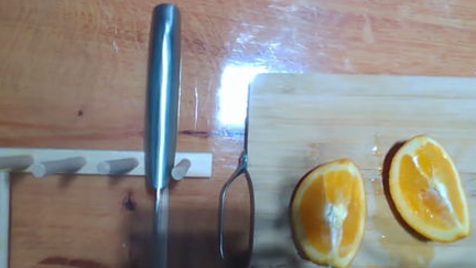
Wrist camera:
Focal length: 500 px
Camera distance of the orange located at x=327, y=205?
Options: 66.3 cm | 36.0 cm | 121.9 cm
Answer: 36.0 cm
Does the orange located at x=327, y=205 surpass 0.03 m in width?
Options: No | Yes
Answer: Yes
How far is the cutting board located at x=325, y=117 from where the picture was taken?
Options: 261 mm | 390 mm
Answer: 390 mm
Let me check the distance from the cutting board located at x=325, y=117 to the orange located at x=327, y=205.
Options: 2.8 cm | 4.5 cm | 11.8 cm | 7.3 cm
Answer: 7.3 cm
